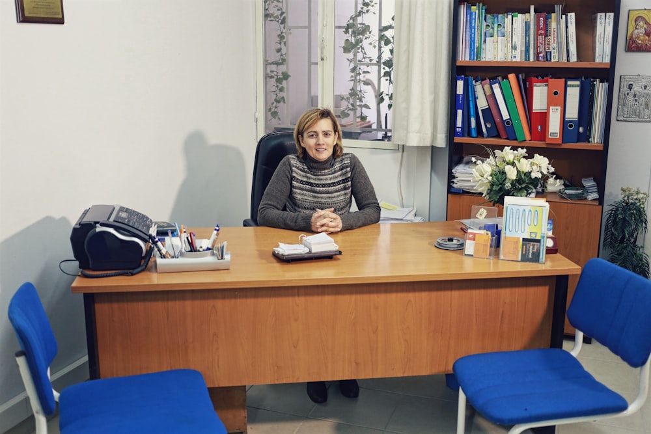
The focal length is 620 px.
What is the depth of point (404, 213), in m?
4.020
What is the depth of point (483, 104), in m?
3.607
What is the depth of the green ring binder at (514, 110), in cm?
353.3
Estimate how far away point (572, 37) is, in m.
3.396
